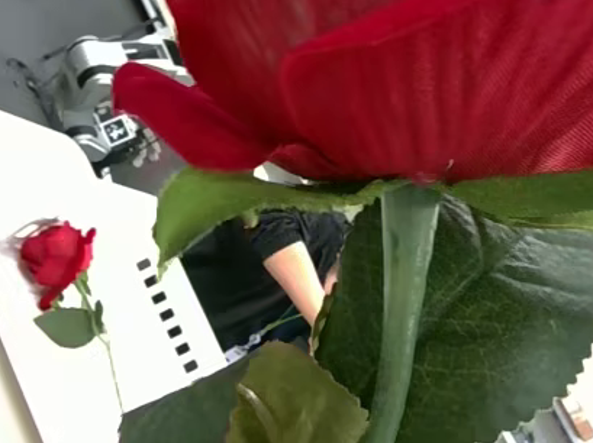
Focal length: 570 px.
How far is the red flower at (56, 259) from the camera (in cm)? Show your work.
Real size ≈ 6.7 cm
Edge pixels: (31, 235), (76, 278)
Apparent size = √((76 − 31)² + (278 − 235)²) = 62 px
Distance = focal length × real size / apparent size = 570 × 6.7 / 62 = 61.6 cm
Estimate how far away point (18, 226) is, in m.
0.578
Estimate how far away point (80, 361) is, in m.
0.629
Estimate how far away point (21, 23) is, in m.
3.041
